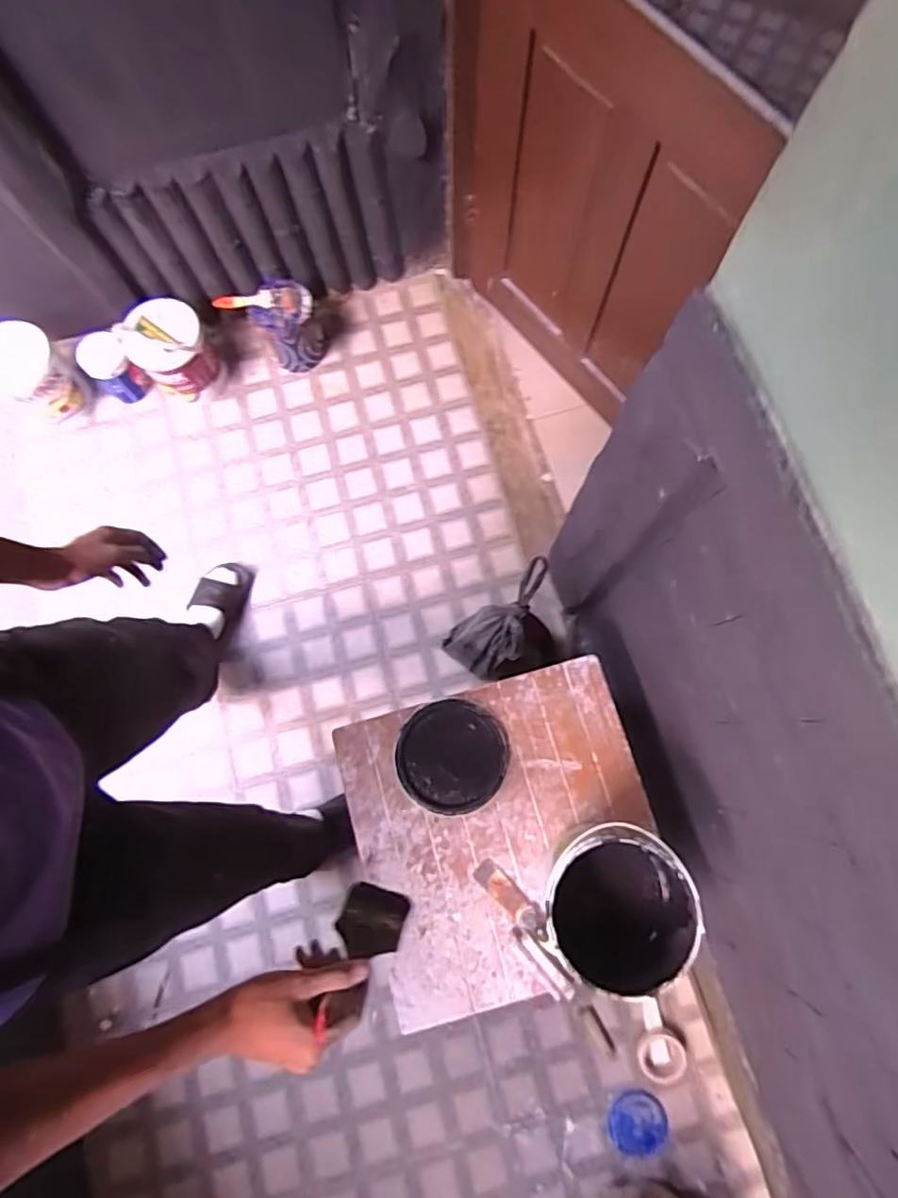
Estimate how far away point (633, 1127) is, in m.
1.23
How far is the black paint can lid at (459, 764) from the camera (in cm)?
96.8
